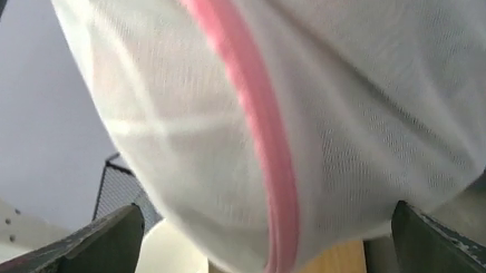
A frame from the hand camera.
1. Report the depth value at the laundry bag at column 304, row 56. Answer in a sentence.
I'd say 12 cm.
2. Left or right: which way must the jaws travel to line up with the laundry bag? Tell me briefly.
Right for the laundry bag.
